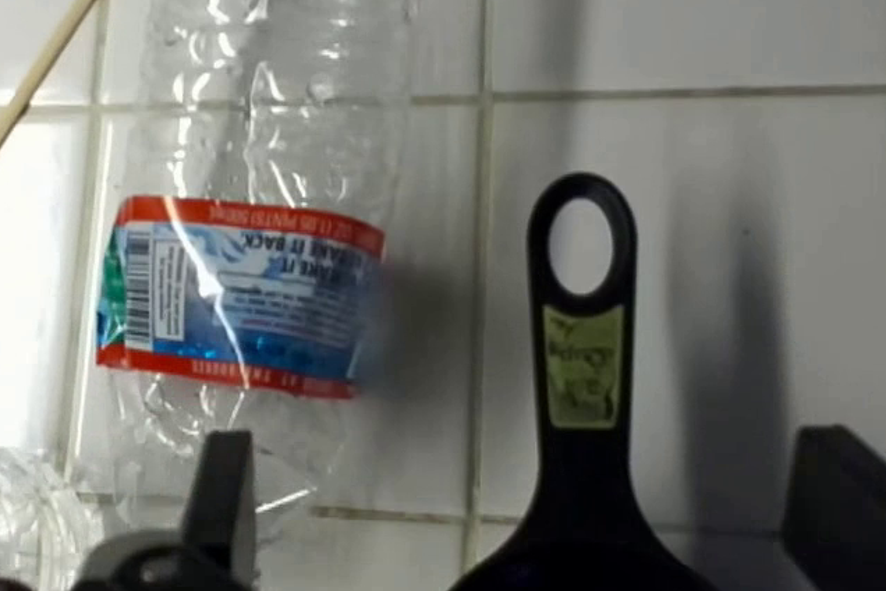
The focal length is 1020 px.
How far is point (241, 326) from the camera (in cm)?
22.3
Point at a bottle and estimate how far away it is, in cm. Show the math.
Location: (244, 251)
Endpoints: (128, 153), (393, 197)
Size in pixels = sqrt((393 - 128)^2 + (197 - 153)^2) = 269 px
True size: about 6.4 cm
Depth = focal length * true size / size in pixels = 1020 * 6.4 / 269 = 24.3 cm
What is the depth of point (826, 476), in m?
0.15
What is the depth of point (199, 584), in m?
0.11
